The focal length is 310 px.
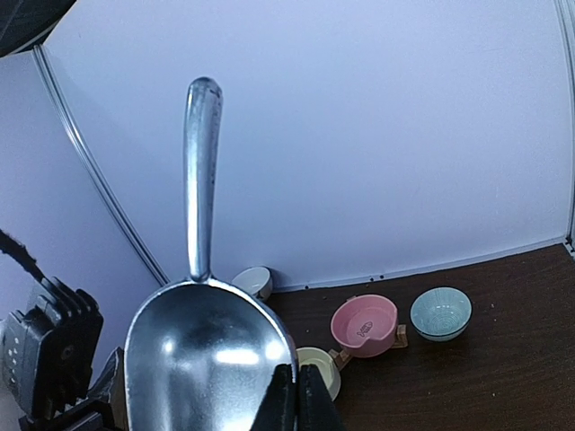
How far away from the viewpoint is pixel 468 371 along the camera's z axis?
0.395m

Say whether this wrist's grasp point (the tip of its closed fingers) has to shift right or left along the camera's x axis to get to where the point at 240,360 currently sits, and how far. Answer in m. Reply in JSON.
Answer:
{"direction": "left", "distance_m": 0.022}

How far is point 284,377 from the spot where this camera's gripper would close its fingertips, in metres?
0.015

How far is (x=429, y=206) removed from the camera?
0.594 m

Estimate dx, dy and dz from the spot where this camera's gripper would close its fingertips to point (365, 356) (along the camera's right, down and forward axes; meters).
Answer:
(0.128, 0.198, 0.399)

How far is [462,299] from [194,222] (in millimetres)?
522

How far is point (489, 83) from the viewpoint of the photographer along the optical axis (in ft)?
1.443

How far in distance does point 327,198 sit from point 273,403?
59.4cm

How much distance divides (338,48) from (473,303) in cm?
54.5

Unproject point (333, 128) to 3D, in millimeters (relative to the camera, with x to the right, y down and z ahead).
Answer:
(80, -163, 571)

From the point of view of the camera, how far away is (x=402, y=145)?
1.802 ft

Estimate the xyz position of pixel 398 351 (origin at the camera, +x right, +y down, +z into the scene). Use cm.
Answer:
(19.3, 25.1, 49.4)

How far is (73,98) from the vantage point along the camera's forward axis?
2.277 feet

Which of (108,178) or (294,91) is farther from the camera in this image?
(108,178)

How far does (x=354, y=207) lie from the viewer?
643mm

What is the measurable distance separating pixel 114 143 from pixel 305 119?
54.0 centimetres

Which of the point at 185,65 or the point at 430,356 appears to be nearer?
the point at 430,356

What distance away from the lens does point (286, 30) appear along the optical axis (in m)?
0.496

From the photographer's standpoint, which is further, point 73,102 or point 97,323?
point 73,102

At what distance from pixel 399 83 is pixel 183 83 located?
0.446m

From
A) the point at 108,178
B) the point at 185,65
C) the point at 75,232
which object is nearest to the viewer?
the point at 185,65

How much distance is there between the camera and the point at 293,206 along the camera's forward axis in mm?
683

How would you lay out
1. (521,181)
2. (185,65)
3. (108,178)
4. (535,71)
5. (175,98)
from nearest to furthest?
(535,71) → (521,181) → (185,65) → (175,98) → (108,178)

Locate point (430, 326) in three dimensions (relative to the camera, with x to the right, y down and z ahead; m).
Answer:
(0.247, 0.201, 0.480)

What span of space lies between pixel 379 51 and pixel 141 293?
0.914 meters

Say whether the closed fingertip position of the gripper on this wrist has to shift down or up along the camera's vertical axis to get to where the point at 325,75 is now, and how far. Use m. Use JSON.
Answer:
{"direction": "up", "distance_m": 0.309}

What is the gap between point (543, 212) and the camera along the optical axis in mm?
515
